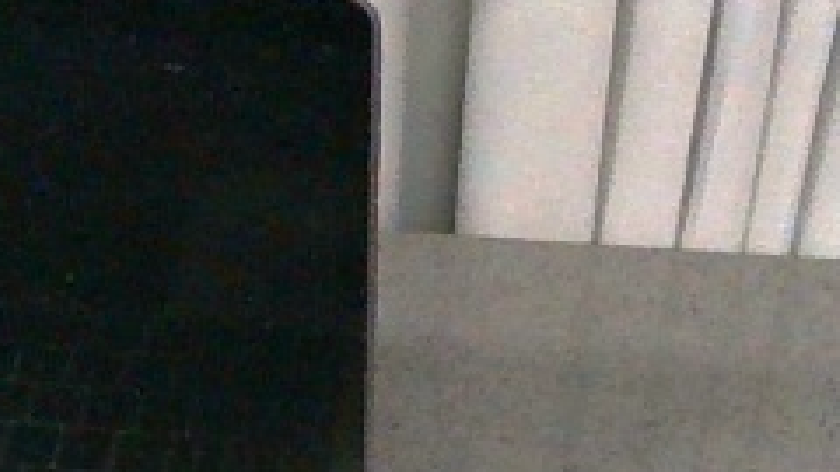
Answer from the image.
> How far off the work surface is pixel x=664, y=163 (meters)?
It's 0.043 metres up.
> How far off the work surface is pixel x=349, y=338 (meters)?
Its height is 0.119 metres.
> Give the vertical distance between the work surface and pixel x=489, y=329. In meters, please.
It's 0.000 metres up.
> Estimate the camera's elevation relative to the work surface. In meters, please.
The camera is at 0.330 metres.
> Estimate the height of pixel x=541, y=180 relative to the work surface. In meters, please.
It's 0.031 metres up.
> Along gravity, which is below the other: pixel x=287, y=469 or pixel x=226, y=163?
It's pixel x=287, y=469.
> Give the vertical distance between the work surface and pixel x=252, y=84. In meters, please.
Its height is 0.194 metres.
